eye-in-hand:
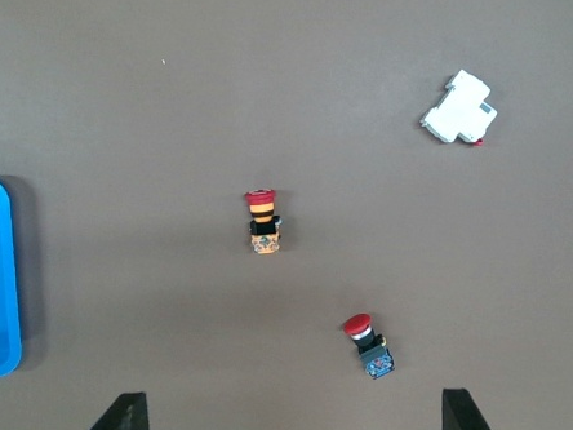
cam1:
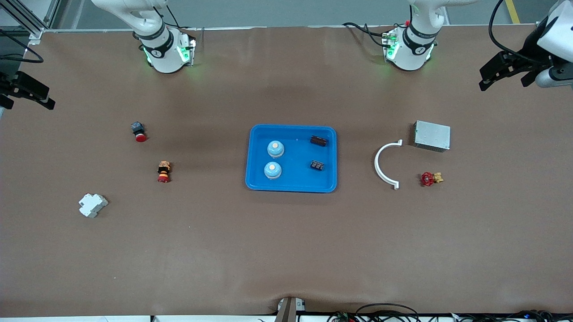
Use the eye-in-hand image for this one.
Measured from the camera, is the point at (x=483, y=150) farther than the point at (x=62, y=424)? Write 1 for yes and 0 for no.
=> 0
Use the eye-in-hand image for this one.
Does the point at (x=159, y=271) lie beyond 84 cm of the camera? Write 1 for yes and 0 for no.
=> 0
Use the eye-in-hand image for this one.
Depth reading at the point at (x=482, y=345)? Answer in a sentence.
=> The z-distance from the camera to the point at (x=482, y=345) is 64.3 cm.
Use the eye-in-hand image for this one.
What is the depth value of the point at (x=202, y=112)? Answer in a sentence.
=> The point at (x=202, y=112) appears at a camera distance of 63.8 cm.
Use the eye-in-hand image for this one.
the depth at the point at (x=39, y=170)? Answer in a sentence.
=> The distance from the camera to the point at (x=39, y=170) comes out to 66.8 cm.
